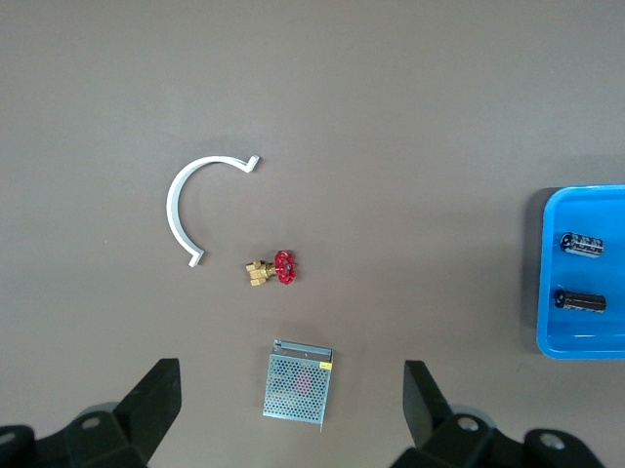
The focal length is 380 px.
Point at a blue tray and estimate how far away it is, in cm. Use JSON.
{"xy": [591, 212], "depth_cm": 56.3}
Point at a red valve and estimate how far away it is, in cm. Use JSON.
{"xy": [285, 263], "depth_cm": 56.9}
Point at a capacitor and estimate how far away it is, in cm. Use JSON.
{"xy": [567, 299], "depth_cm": 56.1}
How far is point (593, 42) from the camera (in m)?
0.53
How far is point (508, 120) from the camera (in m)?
0.55
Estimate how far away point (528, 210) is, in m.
0.57
